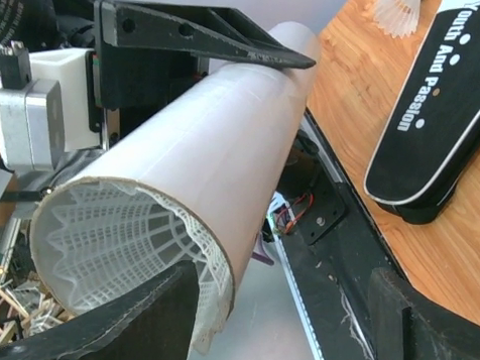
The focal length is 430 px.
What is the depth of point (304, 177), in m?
0.565
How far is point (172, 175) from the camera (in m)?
0.146
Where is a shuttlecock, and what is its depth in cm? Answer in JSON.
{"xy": [396, 7], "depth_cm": 56.2}
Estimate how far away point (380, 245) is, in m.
0.470
